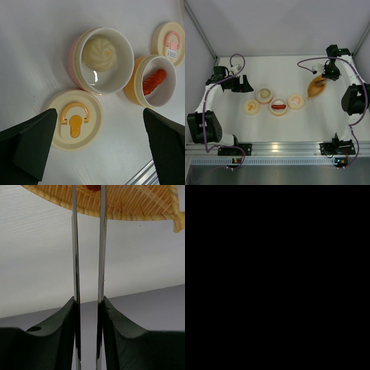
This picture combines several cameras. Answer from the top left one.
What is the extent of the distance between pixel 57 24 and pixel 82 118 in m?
0.170

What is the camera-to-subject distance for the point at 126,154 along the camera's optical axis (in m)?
0.363

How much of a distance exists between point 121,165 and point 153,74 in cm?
22.8

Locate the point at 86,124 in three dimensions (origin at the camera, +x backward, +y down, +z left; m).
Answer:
(-0.286, 0.060, 0.012)

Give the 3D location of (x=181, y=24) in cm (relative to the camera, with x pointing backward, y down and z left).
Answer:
(-40.0, -18.5, -24.4)

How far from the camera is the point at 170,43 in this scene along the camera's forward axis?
0.363 metres

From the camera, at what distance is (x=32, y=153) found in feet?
0.331

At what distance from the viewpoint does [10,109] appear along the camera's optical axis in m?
0.240

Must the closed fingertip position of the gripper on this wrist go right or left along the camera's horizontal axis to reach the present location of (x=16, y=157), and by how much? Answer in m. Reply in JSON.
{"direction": "left", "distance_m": 0.047}

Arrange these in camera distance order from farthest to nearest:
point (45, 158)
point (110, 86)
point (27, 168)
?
point (110, 86) → point (45, 158) → point (27, 168)

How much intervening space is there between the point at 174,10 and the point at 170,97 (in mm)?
236

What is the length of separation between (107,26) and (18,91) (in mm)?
204

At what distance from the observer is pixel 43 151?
119 millimetres

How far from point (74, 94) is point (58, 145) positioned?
95 mm

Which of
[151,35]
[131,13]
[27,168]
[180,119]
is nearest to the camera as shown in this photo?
[27,168]

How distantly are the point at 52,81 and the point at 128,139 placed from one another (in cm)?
22.4

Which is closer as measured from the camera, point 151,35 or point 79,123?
point 79,123

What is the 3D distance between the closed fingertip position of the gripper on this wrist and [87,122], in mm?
144

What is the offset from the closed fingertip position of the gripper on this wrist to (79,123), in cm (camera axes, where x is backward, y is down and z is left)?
(-12.9, 3.7, 2.9)

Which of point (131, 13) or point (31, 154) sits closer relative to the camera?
point (31, 154)

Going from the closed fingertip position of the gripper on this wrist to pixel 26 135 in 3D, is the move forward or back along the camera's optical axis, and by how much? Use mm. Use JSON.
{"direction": "back", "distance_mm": 57}

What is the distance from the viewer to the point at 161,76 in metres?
0.331

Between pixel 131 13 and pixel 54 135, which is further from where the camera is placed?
pixel 131 13

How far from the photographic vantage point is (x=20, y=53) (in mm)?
238

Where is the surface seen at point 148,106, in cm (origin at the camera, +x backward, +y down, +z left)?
(-31.4, 3.1, -11.8)

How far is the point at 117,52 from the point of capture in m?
0.280

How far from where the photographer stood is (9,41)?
22.8cm
